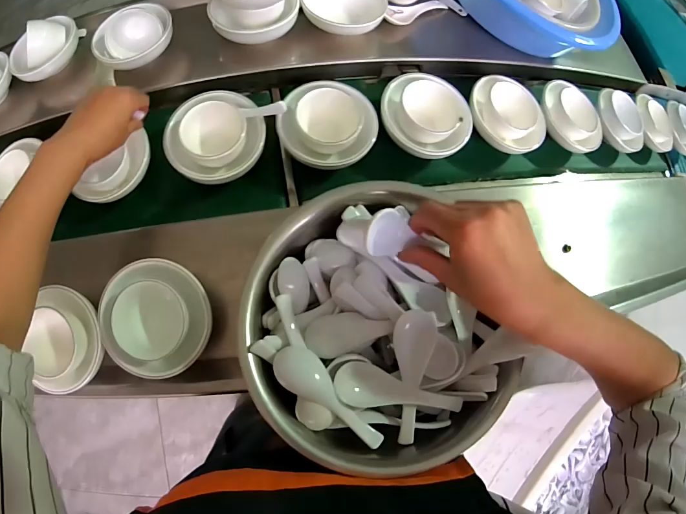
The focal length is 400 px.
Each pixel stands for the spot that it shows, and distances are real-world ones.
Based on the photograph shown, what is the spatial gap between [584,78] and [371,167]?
1.487ft

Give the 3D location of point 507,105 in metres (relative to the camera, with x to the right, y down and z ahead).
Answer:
(0.245, -0.212, 0.510)

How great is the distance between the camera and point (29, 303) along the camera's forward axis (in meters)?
0.245

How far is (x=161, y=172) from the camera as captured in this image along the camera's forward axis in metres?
0.493

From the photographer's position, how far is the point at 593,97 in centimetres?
53.0

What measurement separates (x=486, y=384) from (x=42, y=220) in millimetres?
393

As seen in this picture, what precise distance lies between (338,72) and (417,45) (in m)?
0.131

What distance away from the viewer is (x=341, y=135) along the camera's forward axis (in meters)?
0.500

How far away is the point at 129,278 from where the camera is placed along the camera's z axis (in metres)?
0.344

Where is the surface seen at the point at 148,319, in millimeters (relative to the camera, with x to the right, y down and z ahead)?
(-200, 66, 375)

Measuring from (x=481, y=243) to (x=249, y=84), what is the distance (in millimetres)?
405

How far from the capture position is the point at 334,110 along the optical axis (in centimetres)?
47.4

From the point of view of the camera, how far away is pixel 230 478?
24.6 cm

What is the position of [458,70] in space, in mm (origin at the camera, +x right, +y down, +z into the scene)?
(182, -269, 528)

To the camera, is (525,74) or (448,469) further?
(525,74)

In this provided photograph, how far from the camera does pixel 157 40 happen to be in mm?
415

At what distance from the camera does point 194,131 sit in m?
0.449

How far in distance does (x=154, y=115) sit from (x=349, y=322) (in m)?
0.386

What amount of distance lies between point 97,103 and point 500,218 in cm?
36.6
